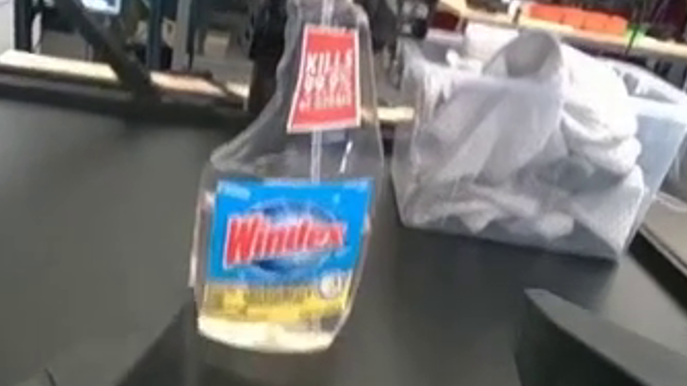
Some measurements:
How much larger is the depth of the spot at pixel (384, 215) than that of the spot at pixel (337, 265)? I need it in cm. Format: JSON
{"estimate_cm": 24}
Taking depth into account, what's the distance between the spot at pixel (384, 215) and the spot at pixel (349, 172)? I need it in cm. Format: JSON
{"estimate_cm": 26}
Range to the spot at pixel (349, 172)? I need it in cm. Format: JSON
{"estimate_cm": 37}
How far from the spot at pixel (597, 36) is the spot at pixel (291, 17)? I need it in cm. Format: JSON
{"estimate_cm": 320}
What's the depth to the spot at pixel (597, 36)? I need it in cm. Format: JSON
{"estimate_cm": 323}
